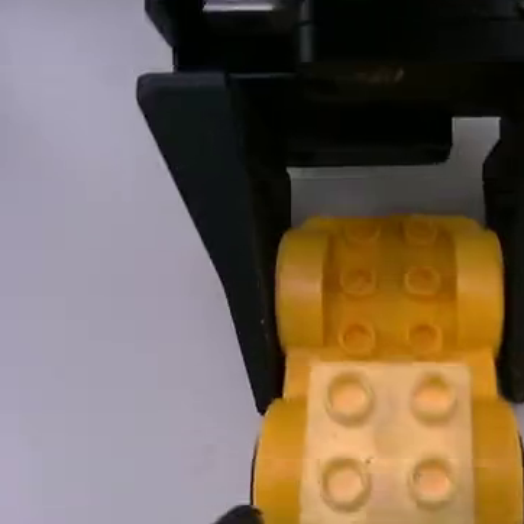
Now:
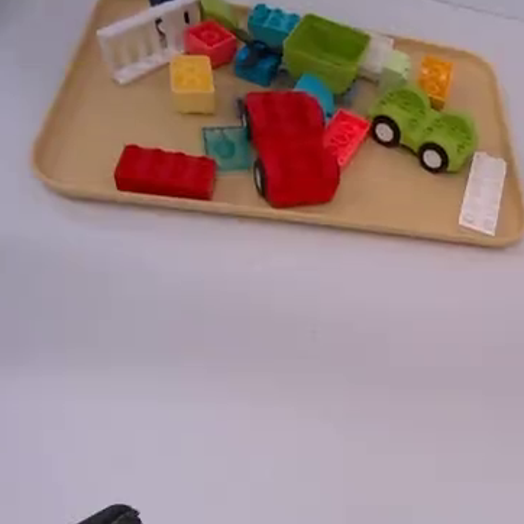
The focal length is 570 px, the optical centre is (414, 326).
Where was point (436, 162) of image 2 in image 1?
out of view
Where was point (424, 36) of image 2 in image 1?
out of view
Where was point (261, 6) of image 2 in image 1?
out of view
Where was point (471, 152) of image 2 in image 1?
out of view
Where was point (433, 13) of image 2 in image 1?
out of view
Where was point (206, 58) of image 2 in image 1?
out of view
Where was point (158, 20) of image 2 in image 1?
out of view
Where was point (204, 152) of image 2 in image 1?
out of view
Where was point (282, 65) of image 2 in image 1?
out of view
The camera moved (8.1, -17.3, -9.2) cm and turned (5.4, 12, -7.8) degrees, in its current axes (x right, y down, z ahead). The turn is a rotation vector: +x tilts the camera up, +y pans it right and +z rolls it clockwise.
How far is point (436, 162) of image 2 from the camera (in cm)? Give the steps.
In image 1: out of view, so can't triangulate
Depth: about 49.1 cm
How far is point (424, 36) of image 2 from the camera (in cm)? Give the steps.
In image 1: out of view, so can't triangulate
Depth: about 62.3 cm
